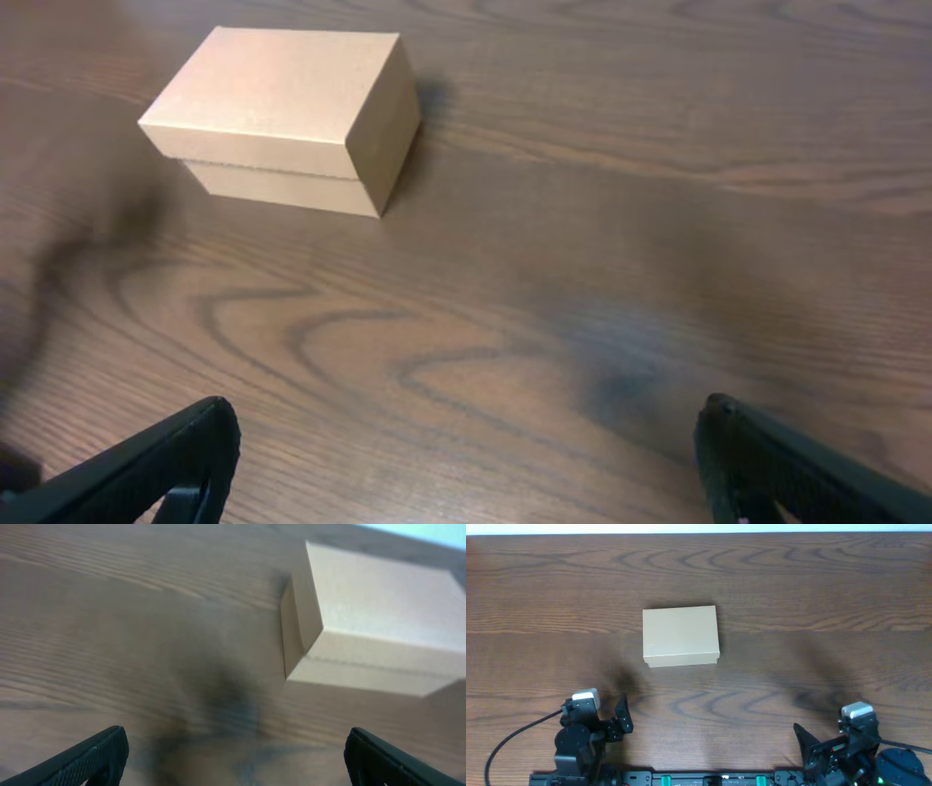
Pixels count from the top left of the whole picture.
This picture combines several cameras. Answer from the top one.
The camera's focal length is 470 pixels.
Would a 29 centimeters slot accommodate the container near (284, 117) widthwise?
yes
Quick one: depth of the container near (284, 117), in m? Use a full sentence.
The container near (284, 117) appears at a camera distance of 0.369 meters.
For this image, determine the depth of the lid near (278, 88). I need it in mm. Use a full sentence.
The camera sees the lid near (278, 88) at a depth of 389 millimeters.
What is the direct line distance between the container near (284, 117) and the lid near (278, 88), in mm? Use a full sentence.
Taking depth into account, the container near (284, 117) and the lid near (278, 88) are 39 millimeters apart.
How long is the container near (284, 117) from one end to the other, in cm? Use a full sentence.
Judging from the image, the container near (284, 117) is about 22.6 centimeters long.
